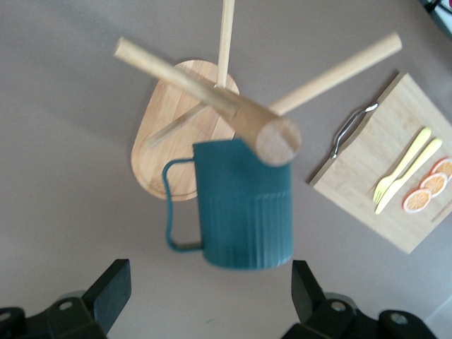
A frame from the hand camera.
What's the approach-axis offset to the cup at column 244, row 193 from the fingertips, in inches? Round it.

1 in

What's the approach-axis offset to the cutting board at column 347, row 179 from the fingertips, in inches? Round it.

13 in

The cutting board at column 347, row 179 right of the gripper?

yes

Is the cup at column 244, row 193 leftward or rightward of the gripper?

right

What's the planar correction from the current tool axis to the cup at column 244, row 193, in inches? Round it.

right: 1 in, then up: 2 in

